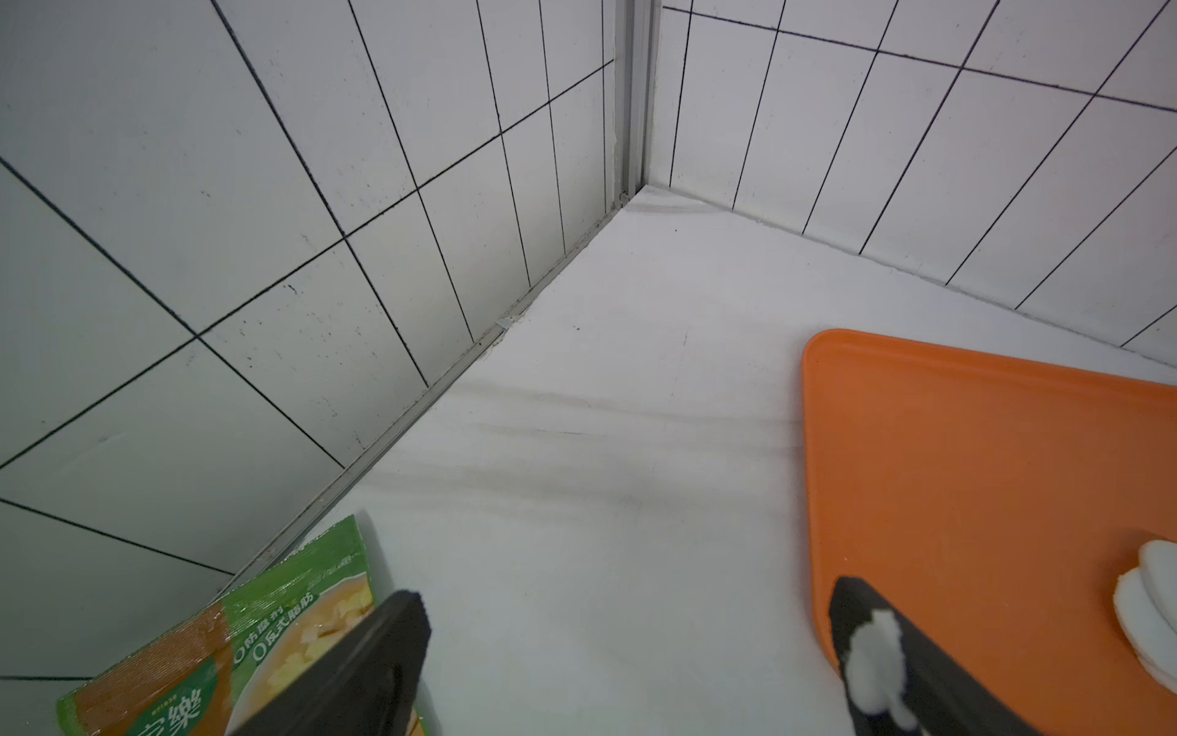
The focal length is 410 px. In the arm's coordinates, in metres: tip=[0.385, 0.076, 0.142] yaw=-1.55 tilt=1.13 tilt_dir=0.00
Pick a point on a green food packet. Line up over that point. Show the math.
Green food packet: pixel (255, 636)
Spot straight below the gripper: (590, 658)
Gap right in the picture ~ -0.170 m
Gap up in the picture ~ 0.009 m
Picture right, in the arm's axes = (cos(yaw), sin(yaw)) = (cos(-1.55), sin(-1.55)) = (0.021, -1.000)
Picture up, in the arm's axes = (-sin(yaw), cos(yaw)) = (1.000, 0.021)
Move = gap right * picture right + gap up * picture up = -0.170 * (0.021, -1.000) + 0.009 * (1.000, 0.021) = (0.005, 0.170) m
Target = tip + move = (0.385, 0.076) + (0.005, 0.170) = (0.390, 0.246) m
Distance to move = sqrt(0.005**2 + 0.170**2) = 0.170 m
Lined up already (within 0.02 m)? 0.170 >= 0.02, so no
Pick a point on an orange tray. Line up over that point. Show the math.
Orange tray: pixel (988, 458)
Spot straight below the gripper: (590, 658)
Gap right in the picture ~ 0.257 m
Gap up in the picture ~ 0.102 m
Picture right, in the arm's axes = (cos(yaw), sin(yaw)) = (cos(-1.55), sin(-1.55)) = (0.021, -1.000)
Picture up, in the arm's axes = (-sin(yaw), cos(yaw)) = (1.000, 0.021)
Move = gap right * picture right + gap up * picture up = 0.257 * (0.021, -1.000) + 0.102 * (1.000, 0.021) = (0.107, -0.255) m
Target = tip + move = (0.385, 0.076) + (0.107, -0.255) = (0.492, -0.179) m
Distance to move = sqrt(0.107**2 + (-0.255)**2) = 0.277 m
Lined up already (within 0.02 m)? 0.277 >= 0.02, so no
